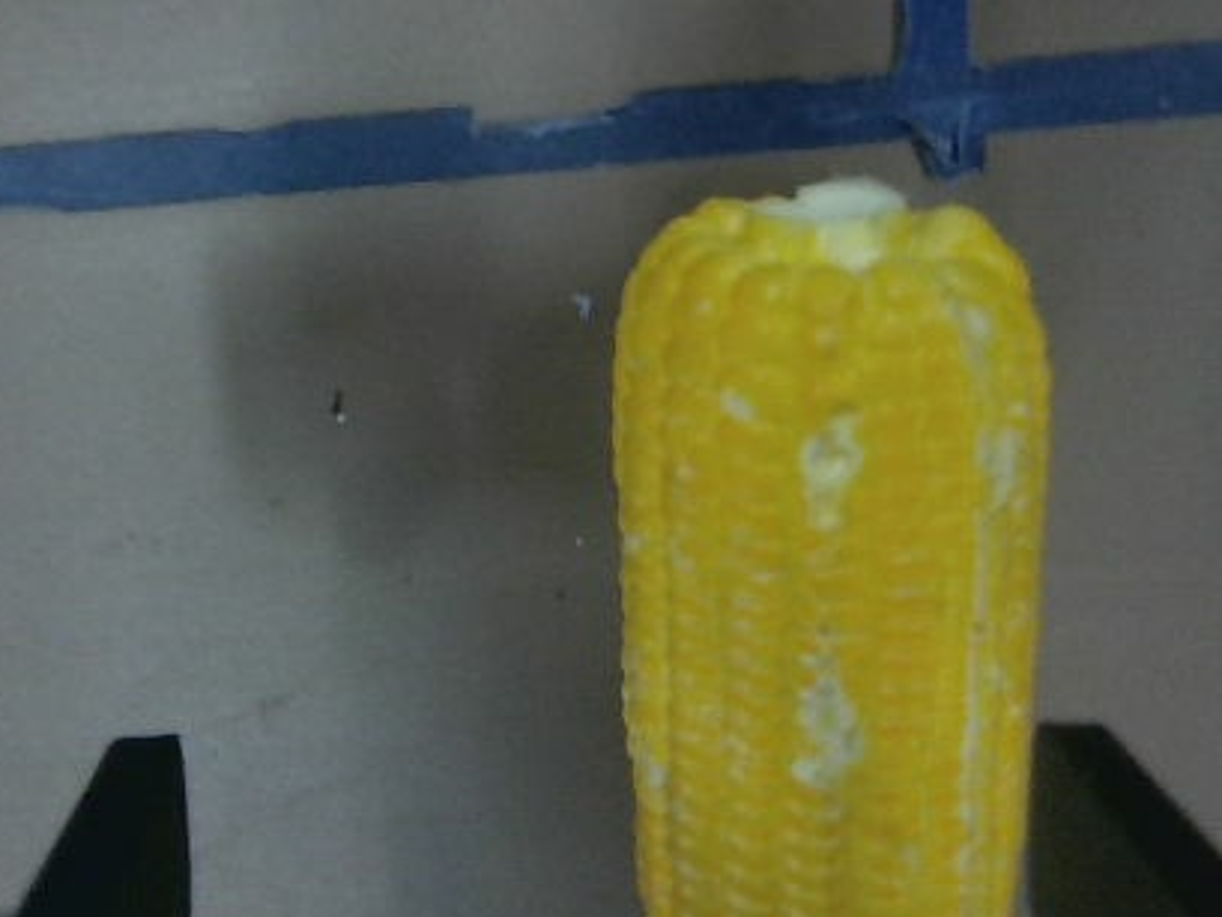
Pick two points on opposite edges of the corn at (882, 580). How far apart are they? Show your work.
Real span ≈ 4.2 cm
Opposite edges: (622, 580), (1041, 580)
Span in the image = 1041 - 622 = 419 px
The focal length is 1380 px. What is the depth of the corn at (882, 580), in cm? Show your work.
Distance = focal length * real span / span in the image = 1380 * 4.2 / 419 = 13.8 cm
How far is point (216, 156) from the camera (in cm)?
17.1
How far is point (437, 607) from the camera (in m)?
0.19
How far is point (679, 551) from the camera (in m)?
0.13
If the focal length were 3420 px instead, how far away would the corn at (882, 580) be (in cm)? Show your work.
Distance = focal length * real span / span in the image = 3420 * 4.2 / 419 = 34.3 cm
